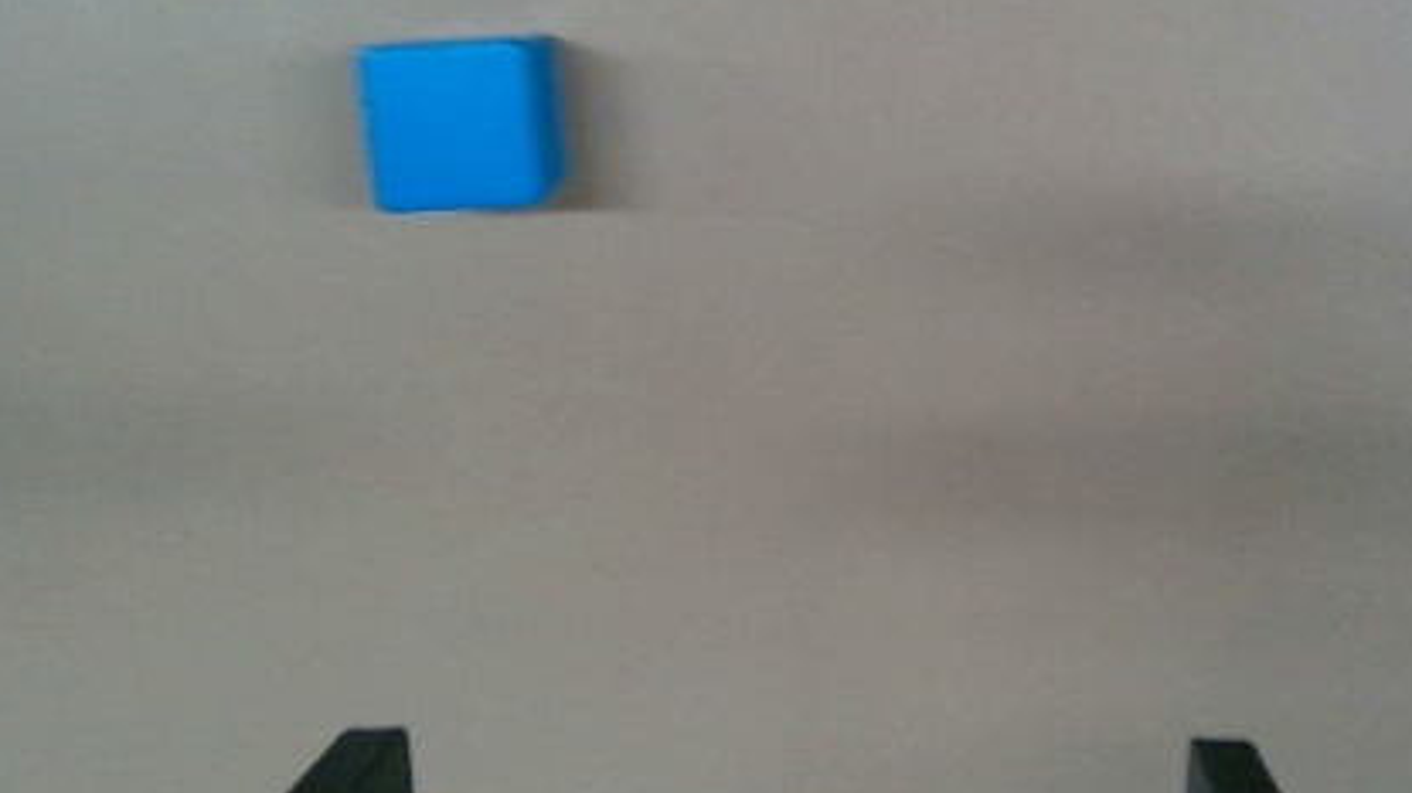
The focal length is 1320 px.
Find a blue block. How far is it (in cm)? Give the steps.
Location: (461, 127)
Edge pixels: (460, 37), (470, 211)
Size in the image = sqrt((470 - 460)**2 + (211 - 37)**2) = 174 px
Real size ~ 5.2 cm
Distance = focal length * real size / size in the image = 1320 * 5.2 / 174 = 39.4 cm
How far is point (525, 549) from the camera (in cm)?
47.9
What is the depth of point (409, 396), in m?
0.462
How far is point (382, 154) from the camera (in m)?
0.392
